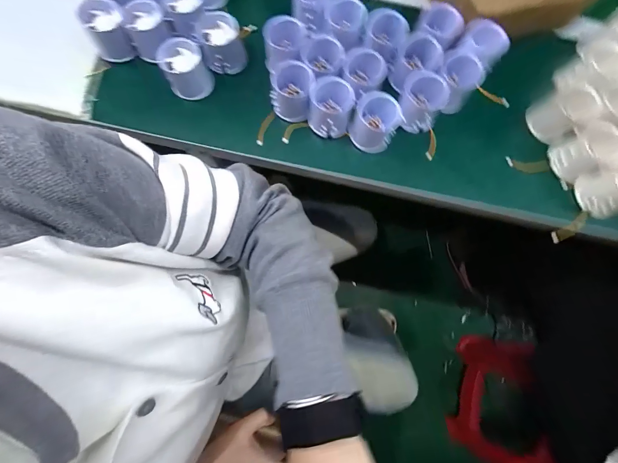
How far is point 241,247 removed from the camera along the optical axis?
0.260 metres

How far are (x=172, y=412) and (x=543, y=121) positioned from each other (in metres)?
0.542

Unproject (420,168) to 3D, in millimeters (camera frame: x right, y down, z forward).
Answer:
(174, -99, 451)

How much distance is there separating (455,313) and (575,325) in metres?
0.379

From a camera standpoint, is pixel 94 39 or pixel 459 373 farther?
pixel 459 373

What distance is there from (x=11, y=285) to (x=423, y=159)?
1.509 ft

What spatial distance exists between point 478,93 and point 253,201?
373 millimetres

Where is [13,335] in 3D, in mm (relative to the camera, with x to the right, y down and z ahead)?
(-151, 53, 148)

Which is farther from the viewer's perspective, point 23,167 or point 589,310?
point 589,310

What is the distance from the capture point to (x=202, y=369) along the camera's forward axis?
0.241m

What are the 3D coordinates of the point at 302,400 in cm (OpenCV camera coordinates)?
(-0.4, 11.2, 19.2)

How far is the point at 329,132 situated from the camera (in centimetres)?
39.1

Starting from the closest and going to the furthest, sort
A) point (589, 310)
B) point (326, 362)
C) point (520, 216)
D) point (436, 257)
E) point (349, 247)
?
point (326, 362) → point (520, 216) → point (349, 247) → point (589, 310) → point (436, 257)

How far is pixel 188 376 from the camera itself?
0.754 ft

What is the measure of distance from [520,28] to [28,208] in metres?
0.594

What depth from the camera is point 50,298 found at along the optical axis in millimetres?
161

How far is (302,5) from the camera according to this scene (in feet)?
1.282

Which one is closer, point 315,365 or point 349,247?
point 315,365

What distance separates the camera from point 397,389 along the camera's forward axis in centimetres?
54.1

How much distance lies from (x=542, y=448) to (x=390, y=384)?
53.4cm

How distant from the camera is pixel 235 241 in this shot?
0.836 feet

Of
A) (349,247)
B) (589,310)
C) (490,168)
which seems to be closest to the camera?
(490,168)

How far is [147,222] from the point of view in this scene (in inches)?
8.16
